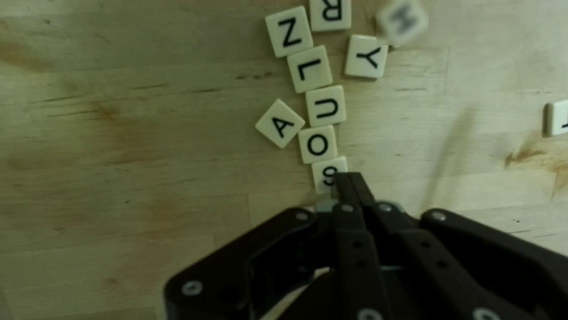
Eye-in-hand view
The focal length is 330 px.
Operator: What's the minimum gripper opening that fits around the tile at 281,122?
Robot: 1.8 centimetres.
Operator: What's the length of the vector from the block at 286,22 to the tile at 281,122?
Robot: 4.6 centimetres.
